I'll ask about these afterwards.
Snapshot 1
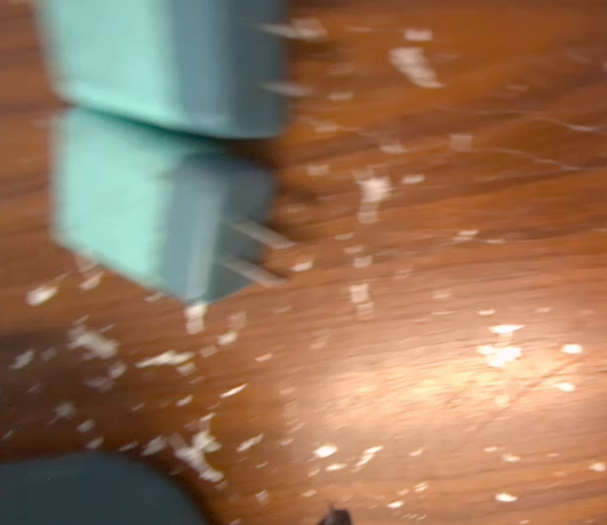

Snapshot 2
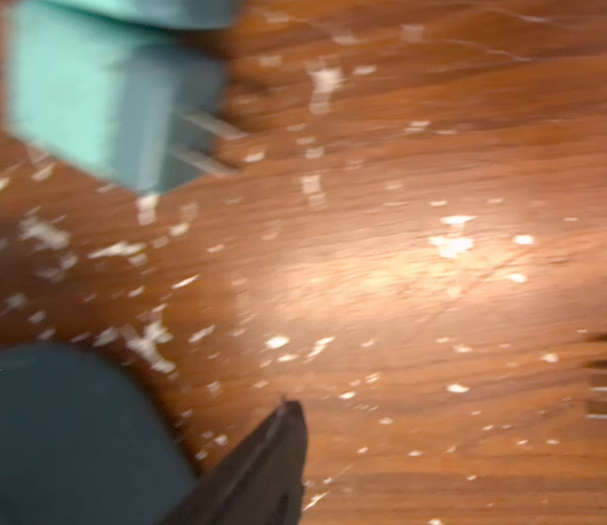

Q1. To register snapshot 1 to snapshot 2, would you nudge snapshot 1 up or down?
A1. up

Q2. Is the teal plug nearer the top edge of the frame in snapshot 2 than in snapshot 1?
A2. yes

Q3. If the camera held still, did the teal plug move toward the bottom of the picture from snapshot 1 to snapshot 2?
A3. no

